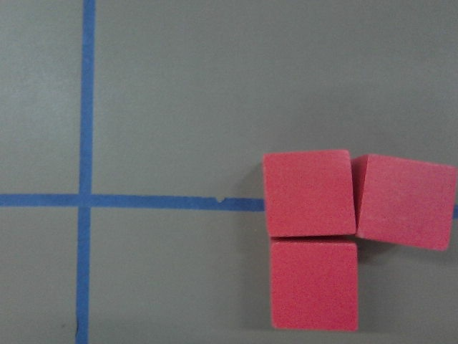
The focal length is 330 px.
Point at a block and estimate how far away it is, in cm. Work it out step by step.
Position in the image: (404, 197)
Endpoints: (394, 242), (406, 159)
Apparent size = √((406 - 394)² + (242 - 159)²) = 84 px
Actual size ≈ 4.9 cm
Depth = focal length · actual size / apparent size = 330 · 4.9 / 84 = 19.3 cm
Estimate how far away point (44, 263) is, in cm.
25.5
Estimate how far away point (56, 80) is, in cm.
26.1
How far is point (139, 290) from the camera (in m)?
0.249
